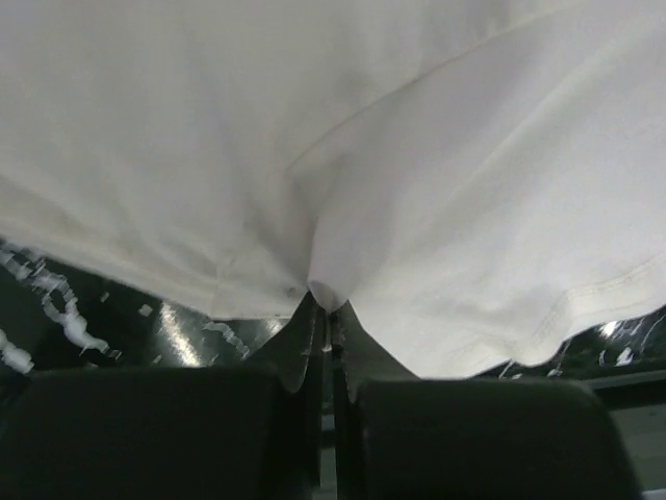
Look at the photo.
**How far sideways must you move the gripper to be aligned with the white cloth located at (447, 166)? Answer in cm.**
Right 3.7 centimetres

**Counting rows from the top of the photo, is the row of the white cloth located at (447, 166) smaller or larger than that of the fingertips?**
Smaller

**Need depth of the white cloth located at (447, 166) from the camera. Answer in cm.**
About 12.6 centimetres

